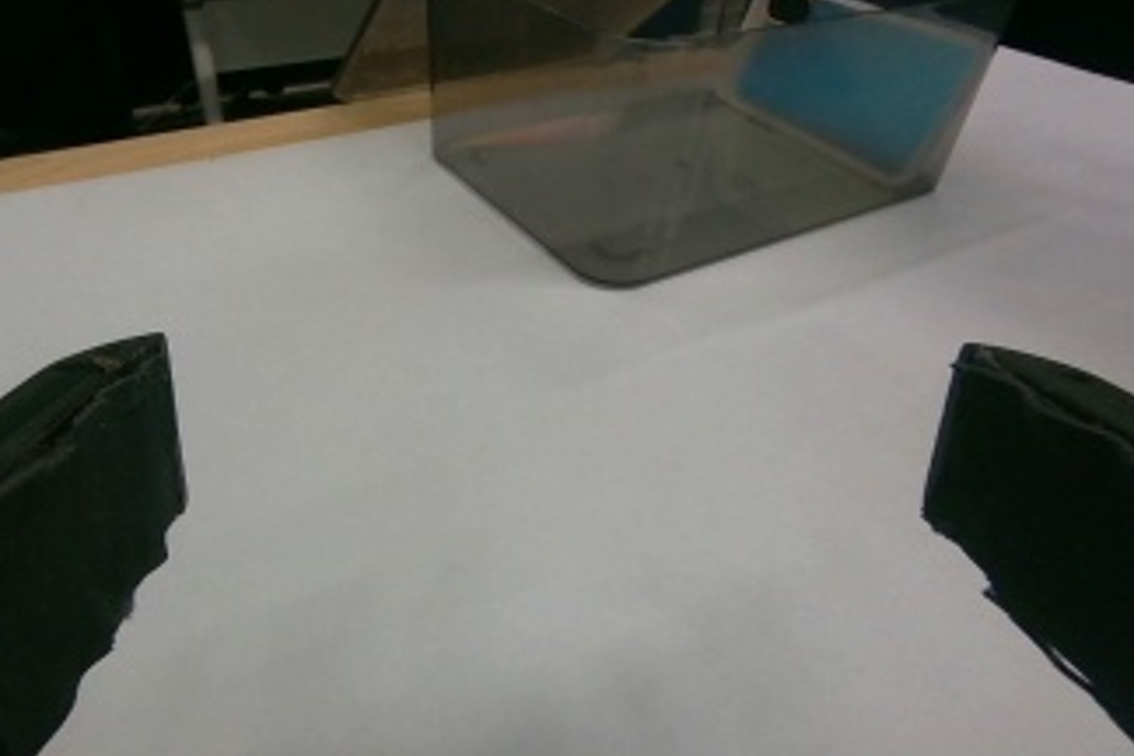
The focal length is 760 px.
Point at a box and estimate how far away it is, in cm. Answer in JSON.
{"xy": [687, 145], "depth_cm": 28.0}
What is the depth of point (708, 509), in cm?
22.1
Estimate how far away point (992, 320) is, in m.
0.300
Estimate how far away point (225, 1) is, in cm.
157.6
